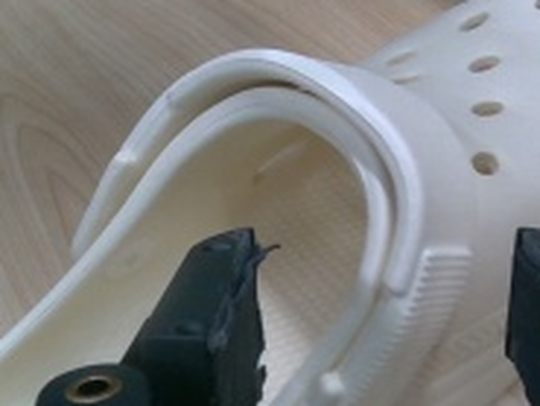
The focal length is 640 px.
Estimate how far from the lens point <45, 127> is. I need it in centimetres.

Approx. 30.4 cm.

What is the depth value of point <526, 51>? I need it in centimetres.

Approx. 18.4 cm.

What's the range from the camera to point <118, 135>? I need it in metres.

Approx. 0.287 m.

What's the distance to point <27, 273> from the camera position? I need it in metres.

Approx. 0.255 m.

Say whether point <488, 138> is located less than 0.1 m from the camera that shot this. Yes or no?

No.

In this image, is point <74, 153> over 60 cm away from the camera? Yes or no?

No.

